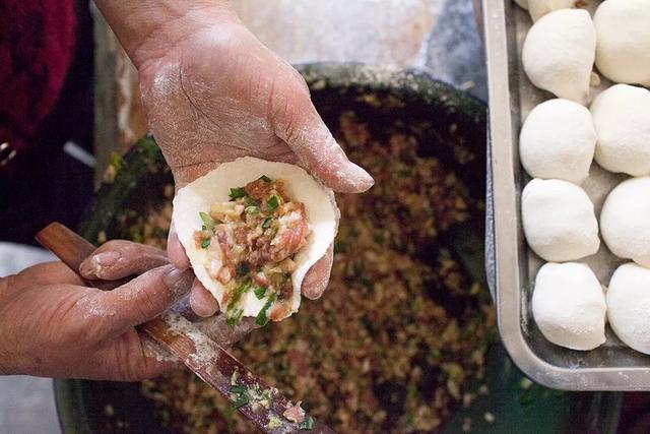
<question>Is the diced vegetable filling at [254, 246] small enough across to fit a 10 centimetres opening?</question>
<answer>yes</answer>
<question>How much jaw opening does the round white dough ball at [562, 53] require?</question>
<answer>4.8 centimetres</answer>
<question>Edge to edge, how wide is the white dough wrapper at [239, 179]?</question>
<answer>10.0 centimetres</answer>
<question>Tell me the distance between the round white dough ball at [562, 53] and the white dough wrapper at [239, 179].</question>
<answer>23.0 centimetres</answer>
